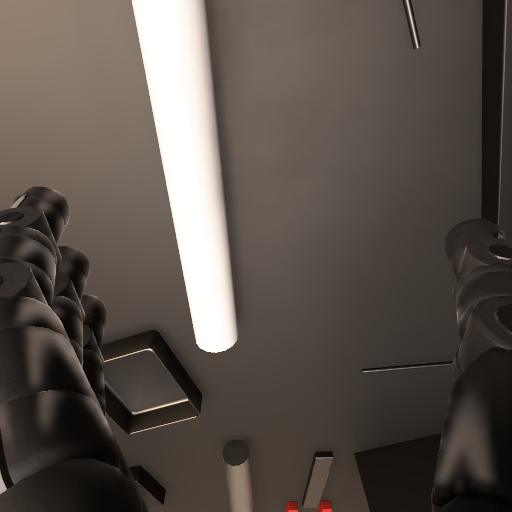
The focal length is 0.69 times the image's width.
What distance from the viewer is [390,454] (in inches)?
24.67

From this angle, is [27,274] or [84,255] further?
[84,255]

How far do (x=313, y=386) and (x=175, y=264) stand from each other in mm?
289

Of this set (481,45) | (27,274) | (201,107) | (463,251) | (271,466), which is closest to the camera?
(27,274)

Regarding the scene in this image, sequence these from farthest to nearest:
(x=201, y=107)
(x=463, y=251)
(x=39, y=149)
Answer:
(x=39, y=149) → (x=201, y=107) → (x=463, y=251)

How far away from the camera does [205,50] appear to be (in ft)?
0.864

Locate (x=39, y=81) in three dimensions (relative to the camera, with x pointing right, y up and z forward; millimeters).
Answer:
(-182, 146, 303)

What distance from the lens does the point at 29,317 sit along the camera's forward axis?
0.064 metres

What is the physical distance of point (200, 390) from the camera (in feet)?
1.748

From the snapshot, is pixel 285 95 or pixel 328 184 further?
pixel 328 184

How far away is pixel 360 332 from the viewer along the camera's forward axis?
483 mm

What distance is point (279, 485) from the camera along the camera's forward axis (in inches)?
27.62

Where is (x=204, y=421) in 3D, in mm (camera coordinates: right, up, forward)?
(-82, -264, 575)

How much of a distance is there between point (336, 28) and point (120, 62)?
17.9cm

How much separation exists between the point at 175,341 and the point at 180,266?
0.398 feet

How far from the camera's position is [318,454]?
631 millimetres

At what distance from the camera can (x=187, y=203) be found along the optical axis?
0.314m

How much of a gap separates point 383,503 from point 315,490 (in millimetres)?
157

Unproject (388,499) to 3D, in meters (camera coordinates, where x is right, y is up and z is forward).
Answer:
(0.211, -0.388, 0.576)

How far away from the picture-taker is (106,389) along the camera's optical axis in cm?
51.0

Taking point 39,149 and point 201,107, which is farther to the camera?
point 39,149

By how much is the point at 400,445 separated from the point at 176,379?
42.9cm

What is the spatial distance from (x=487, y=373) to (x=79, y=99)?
0.349 meters
